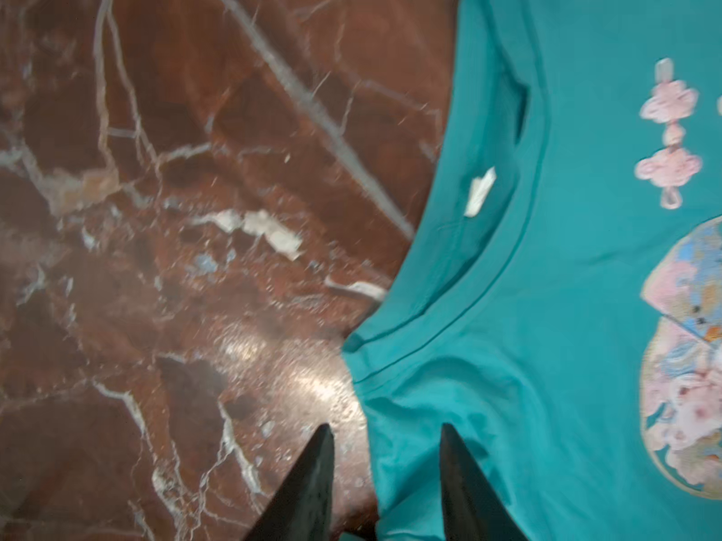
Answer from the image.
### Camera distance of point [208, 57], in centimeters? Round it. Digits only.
15

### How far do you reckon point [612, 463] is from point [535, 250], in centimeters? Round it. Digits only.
14

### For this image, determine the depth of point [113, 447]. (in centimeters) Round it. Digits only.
17

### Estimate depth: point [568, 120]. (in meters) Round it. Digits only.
0.15

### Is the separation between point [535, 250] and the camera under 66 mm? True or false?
False.

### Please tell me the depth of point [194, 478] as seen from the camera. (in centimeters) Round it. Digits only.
18

